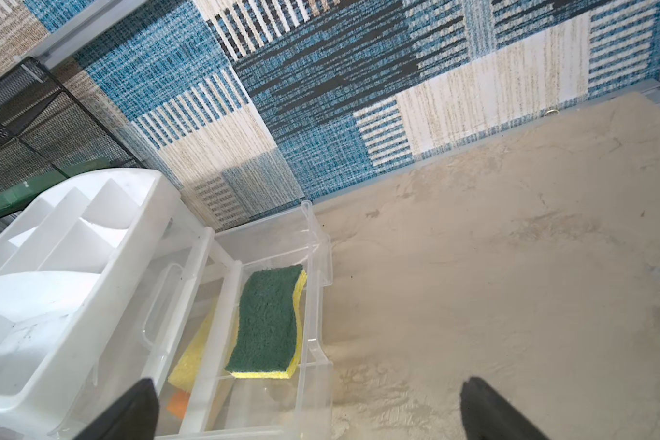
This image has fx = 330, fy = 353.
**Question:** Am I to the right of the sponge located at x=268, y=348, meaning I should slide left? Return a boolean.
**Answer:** true

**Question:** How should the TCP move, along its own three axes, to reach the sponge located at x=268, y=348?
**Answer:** left 0.042 m / down 0.158 m / forward 0.164 m

